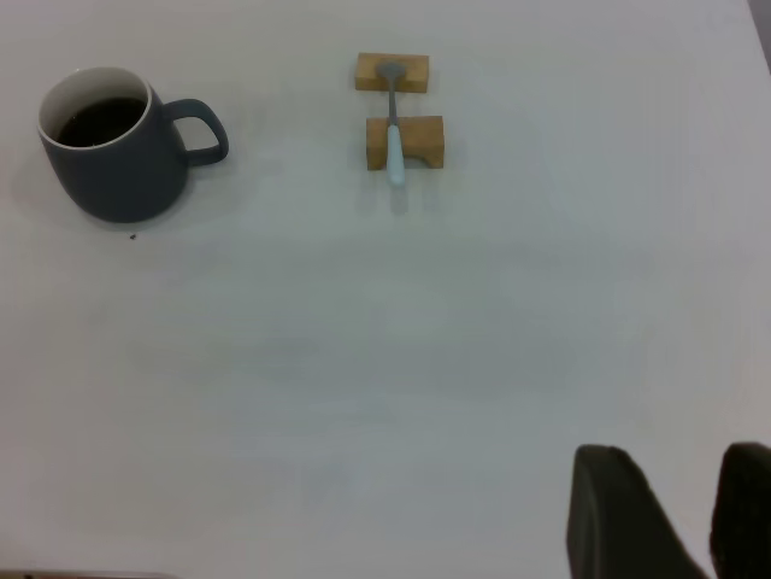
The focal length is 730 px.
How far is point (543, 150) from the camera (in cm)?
61.2
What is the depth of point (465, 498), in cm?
47.9
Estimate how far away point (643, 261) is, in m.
0.563
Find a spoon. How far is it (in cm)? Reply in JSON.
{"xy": [394, 135], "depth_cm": 57.5}
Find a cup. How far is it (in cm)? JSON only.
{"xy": [115, 170], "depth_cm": 52.5}
